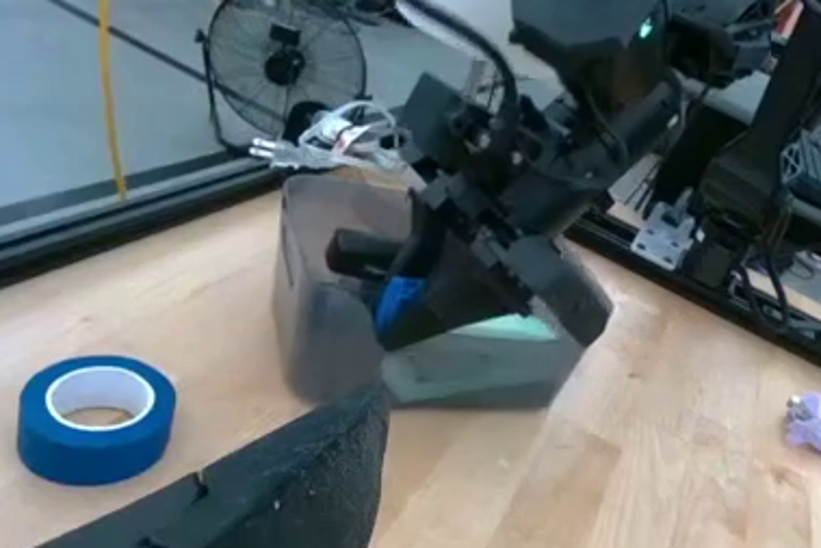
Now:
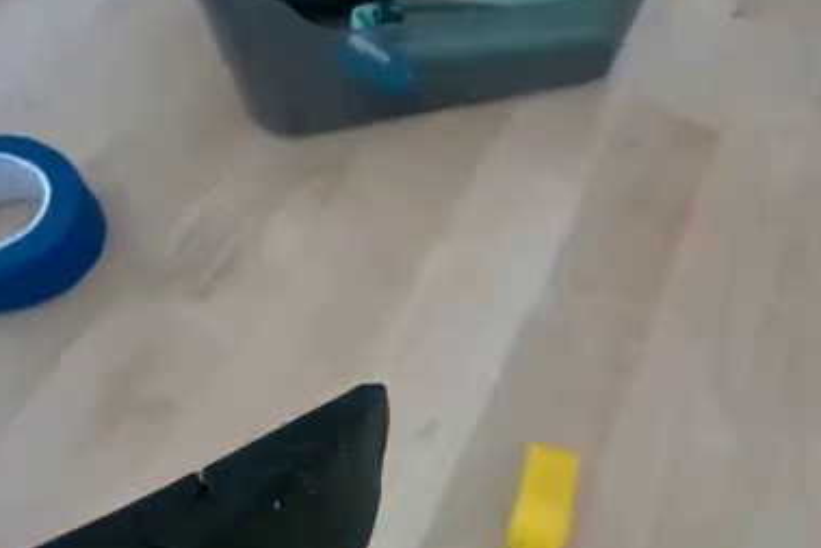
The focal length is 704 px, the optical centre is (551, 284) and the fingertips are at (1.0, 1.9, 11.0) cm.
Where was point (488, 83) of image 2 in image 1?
[468, 392]
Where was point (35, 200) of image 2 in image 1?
[136, 408]
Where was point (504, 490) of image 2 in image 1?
out of view
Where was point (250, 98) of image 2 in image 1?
[291, 370]
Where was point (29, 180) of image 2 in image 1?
[139, 393]
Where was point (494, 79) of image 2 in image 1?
[473, 390]
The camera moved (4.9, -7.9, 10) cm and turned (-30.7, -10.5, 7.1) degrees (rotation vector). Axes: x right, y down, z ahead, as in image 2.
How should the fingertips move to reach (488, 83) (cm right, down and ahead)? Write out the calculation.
Same point in image 1: (468, 392)
Lens distortion: small
With the camera's turn undone = (468, 392) rotated by (30.7, 10.5, -7.1) degrees = (589, 2)
Disparity in x = 589 - 488 = 101 px
Pixels from centre = 589 - 551 = 38 px
Depth = (focal length * move right - pixels from centre * move ahead) / disparity = (704 * 4.9 - 38 * 10) / 101 = (3449.6 - 380) / 101 = 3069.6 / 101 = 30.4 cm
Right of the camera = (x - centre x) * depth / focal length = (488 - 551) * 30.4 / 704 = -2.7 cm
Down from the camera = (y - centre y) * depth / focal length = (83 - 284) * 30.4 / 704 = -8.7 cm
From the fingertips = (right, down, depth) - fingertips = (-2.7, -8.7, 30.4) - (1.0, 1.9, 11.0) = (-3.7, -10.6, 19.4) cm
Between the fingers? no
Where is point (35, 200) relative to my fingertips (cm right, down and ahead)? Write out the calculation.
Same point in image 1: (136, 408)
Lens distortion: small
With the camera's turn undone = (136, 408) rotated by (30.7, 10.5, -7.1) degrees = (280, 66)
Disparity in x = 280 - 35 = 245 px
Pixels from centre = 280 - 551 = -271 px
Depth = (focal length * move right - pixels from centre * move ahead) / disparity = (704 * 4.9 - (-271) * 10) / 245 = (3449.6 - (-2710)) / 245 = 6159.6 / 245 = 25.1 cm
Right of the camera ~ -18.7 cm
Down from the camera ~ -3.1 cm
From the fingertips = (right, down, depth) - fingertips = (-18.7, -3.1, 25.1) - (1.0, 1.9, 11.0) = (-19.7, -5.0, 14.1) cm
Between the fingers? no
